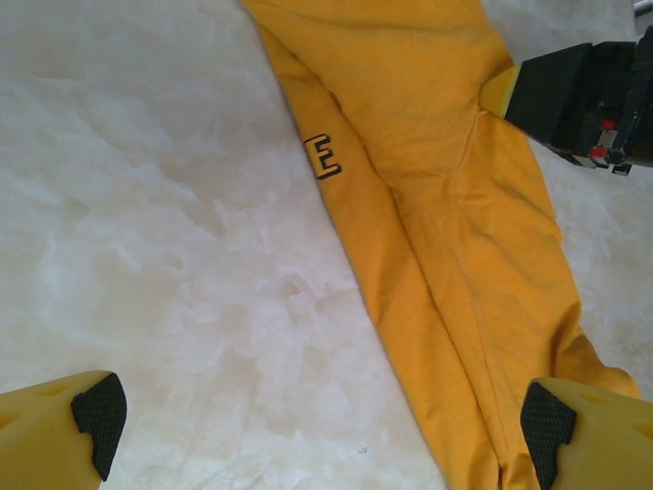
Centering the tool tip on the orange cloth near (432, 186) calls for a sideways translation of 2.8 inches right.
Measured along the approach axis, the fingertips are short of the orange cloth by 7.4 inches.
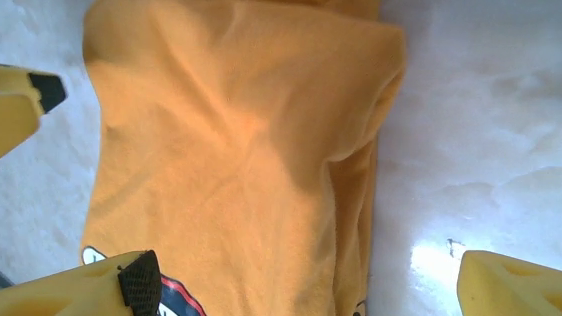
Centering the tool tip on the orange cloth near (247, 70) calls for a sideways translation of 0.8 inches left.
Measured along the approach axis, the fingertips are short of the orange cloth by 2.4 inches.
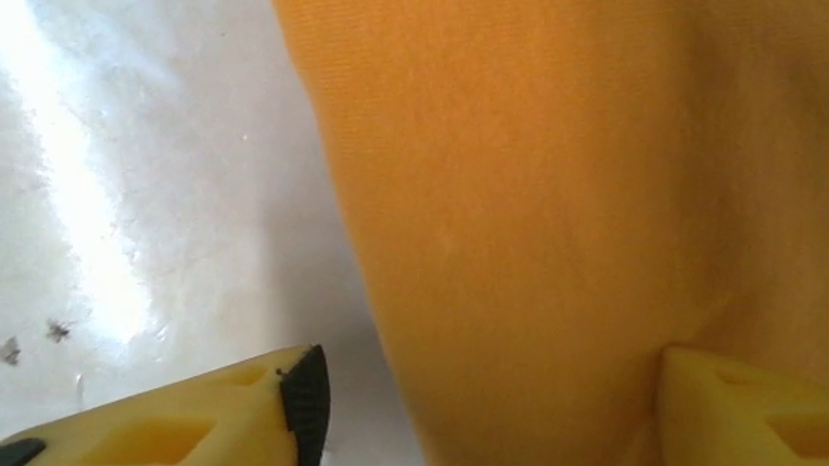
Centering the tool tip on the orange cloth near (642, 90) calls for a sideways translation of 0.9 inches right.
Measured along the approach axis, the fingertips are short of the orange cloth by 0.6 inches.
